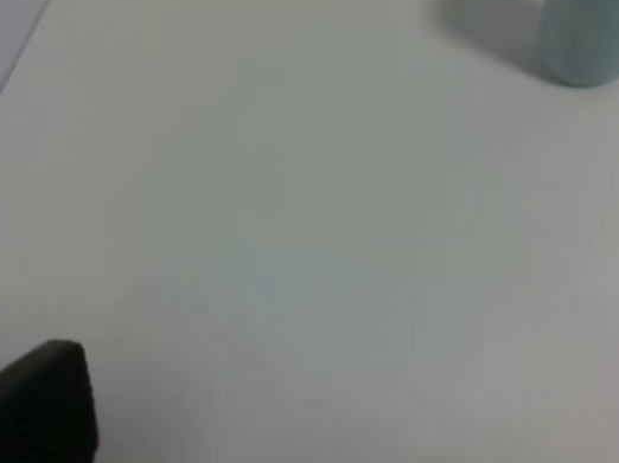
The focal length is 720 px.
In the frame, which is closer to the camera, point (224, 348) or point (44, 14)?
point (224, 348)

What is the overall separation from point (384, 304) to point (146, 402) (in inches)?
4.70

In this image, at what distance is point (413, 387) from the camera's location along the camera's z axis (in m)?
0.325

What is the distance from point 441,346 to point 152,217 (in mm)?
170

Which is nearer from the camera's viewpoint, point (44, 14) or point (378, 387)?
point (378, 387)

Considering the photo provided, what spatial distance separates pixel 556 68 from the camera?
418 millimetres

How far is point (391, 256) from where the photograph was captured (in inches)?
14.47

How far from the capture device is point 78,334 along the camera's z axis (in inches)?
13.99

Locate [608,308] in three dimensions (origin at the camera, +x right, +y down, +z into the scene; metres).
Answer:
(0.142, 0.036, 0.340)

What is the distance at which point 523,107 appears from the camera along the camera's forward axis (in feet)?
1.376

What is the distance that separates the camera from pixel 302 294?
1.177 ft

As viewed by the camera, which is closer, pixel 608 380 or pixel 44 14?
pixel 608 380

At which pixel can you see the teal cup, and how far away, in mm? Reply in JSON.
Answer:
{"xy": [604, 6], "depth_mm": 366}

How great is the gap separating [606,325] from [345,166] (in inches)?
6.26

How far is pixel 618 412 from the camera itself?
31.1cm

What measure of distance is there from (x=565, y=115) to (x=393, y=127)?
9.9cm

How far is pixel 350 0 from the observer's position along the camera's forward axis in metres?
0.489

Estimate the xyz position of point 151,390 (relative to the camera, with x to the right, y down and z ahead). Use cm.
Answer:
(-7.2, 7.3, 33.6)
